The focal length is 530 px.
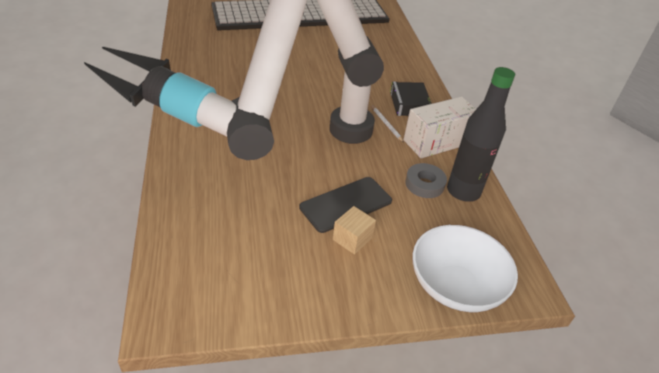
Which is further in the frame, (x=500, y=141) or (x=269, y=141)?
(x=500, y=141)

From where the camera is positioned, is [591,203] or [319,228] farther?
[591,203]

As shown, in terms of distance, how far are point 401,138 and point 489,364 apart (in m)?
0.739

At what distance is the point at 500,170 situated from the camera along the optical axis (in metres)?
1.979

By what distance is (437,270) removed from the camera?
2.546 feet

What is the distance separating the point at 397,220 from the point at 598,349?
95.3 centimetres

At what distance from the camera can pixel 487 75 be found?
2481mm

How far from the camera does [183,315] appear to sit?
0.693 metres

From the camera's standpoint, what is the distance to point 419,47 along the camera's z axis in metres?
1.278

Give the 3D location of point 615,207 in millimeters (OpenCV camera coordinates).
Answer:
(1010, 76, 1878)

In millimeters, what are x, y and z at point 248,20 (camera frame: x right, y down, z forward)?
(-194, -397, 1272)

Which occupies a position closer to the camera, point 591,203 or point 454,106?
point 454,106

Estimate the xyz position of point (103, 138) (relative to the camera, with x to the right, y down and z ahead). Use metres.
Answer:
(-0.821, -0.174, 1.933)

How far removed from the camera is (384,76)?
116.7cm

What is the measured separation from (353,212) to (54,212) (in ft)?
4.068

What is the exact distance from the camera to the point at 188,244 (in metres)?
0.780

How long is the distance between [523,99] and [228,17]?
1.545 m

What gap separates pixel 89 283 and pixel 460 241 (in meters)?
1.115

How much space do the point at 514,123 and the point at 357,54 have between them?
153.1cm

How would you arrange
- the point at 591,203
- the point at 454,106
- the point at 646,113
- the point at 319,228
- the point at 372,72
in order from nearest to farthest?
the point at 319,228
the point at 372,72
the point at 454,106
the point at 591,203
the point at 646,113

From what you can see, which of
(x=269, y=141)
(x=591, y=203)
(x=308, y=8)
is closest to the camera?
(x=269, y=141)

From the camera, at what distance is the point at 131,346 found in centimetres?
65.5

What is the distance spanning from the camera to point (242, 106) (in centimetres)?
73.6
